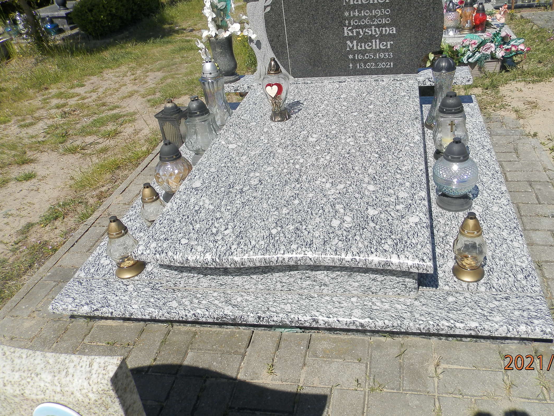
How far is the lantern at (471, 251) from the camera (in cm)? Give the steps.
Endpoints: (470, 211), (468, 281)
Actual size ≈ 24.0 cm
Apparent size = √((470 - 468)² + (281 - 211)²) = 70 px
Focal length ≈ 480 px
Distance = focal length × actual size / apparent size = 480 × 24.0 / 70 = 164.6 cm
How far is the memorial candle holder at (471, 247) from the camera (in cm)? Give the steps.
Endpoints: (470, 211), (469, 281)
Actual size ≈ 24.0 cm
Apparent size = √((470 - 469)² + (281 - 211)²) = 70 px
Distance = focal length × actual size / apparent size = 480 × 24.0 / 70 = 164.6 cm
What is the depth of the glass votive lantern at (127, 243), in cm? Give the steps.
Endpoints: (112, 215), (132, 277)
Actual size ≈ 24.5 cm
Apparent size = √((132 - 112)² + (277 - 215)²) = 65 px
Distance = focal length × actual size / apparent size = 480 × 24.5 / 65 = 180.9 cm
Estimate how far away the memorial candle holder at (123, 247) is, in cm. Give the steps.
Endpoints: (112, 215), (132, 277)
Actual size ≈ 24.6 cm
Apparent size = √((132 - 112)² + (277 - 215)²) = 65 px
Distance = focal length × actual size / apparent size = 480 × 24.6 / 65 = 181.7 cm
